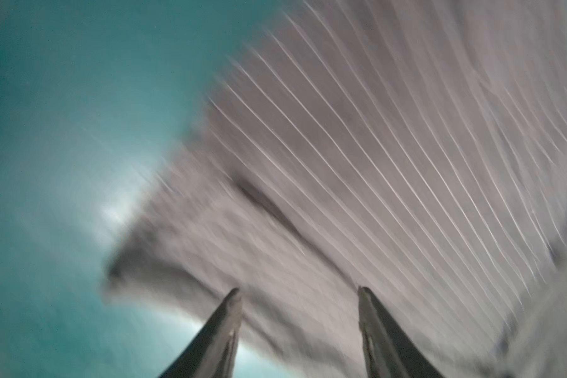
sideways offset the striped cloth at pixel <398, 118> vs gripper
A. 2.8 in left
B. 2.8 in right
-> B
Distance from the jaw tips to the striped cloth at pixel <398, 118> along the approach axis?
A. 2.0 in
B. 6.3 in
C. 3.5 in
-> C
tell me up or down in the wrist image to point at the striped cloth at pixel <398, 118>
A. down
B. up
-> B
